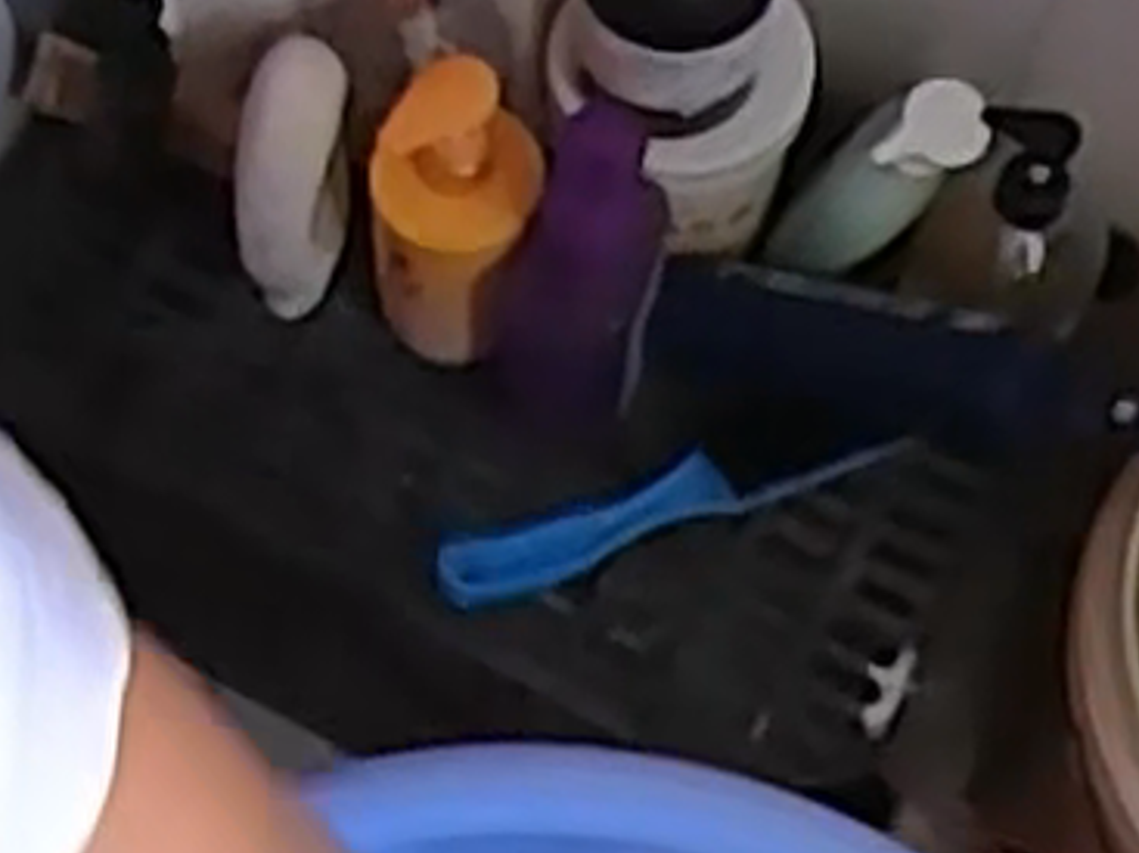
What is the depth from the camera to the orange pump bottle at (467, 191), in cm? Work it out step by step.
Edge pixels: (495, 70), (394, 333)
Physical span across the line of sight ≈ 12.4 cm
Apparent span = √((495 − 394)² + (333 − 70)²) = 282 px
Focal length ≈ 2390 px
Depth = focal length × physical span ÷ apparent span = 2390 × 12.4 ÷ 282 = 105.1 cm
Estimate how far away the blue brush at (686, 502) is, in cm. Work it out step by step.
Edge pixels: (449, 602), (902, 441)
Physical span across the line of sight ≈ 21.8 cm
Apparent span = √((902 − 449)² + (602 − 441)²) = 481 px
Depth = focal length × physical span ÷ apparent span = 2390 × 21.8 ÷ 481 = 108.3 cm
